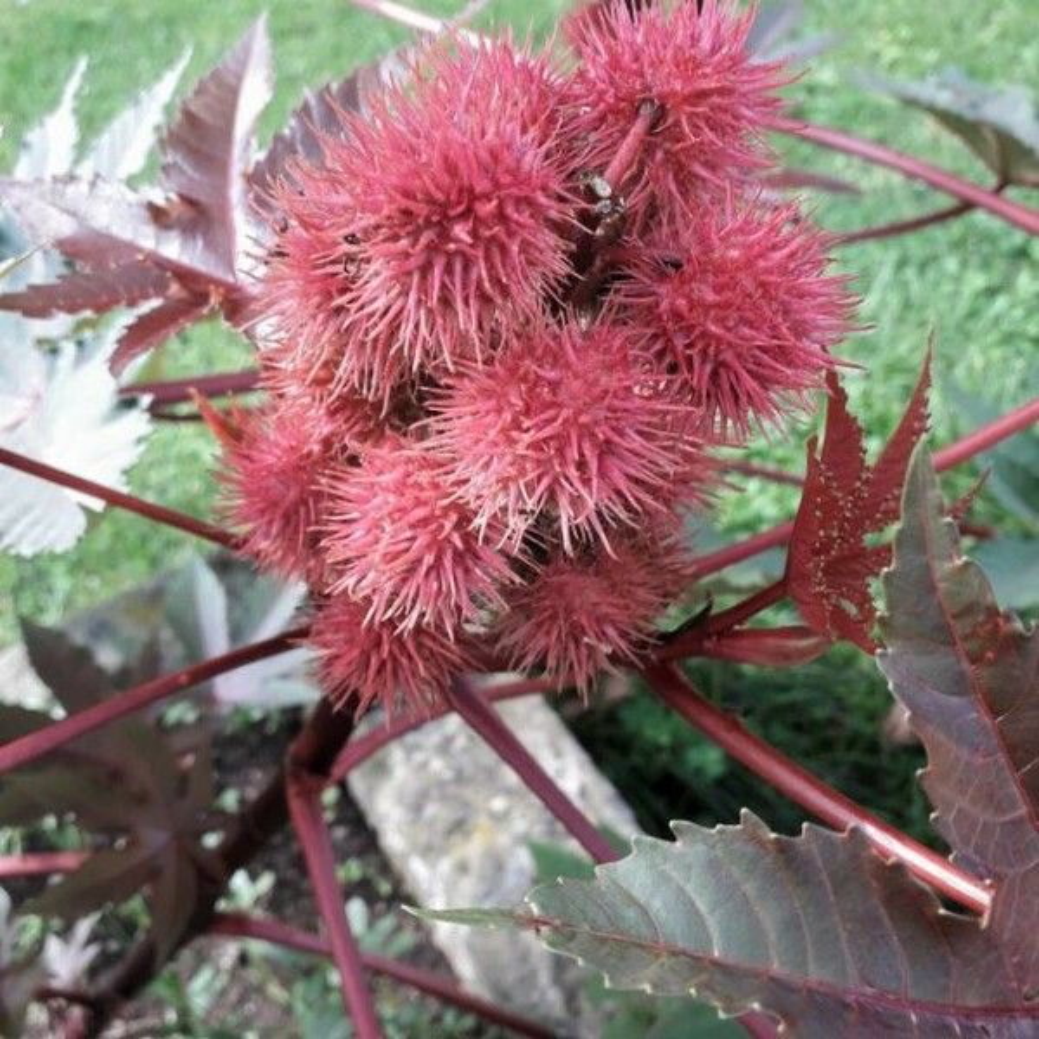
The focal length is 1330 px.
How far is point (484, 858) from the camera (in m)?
0.46
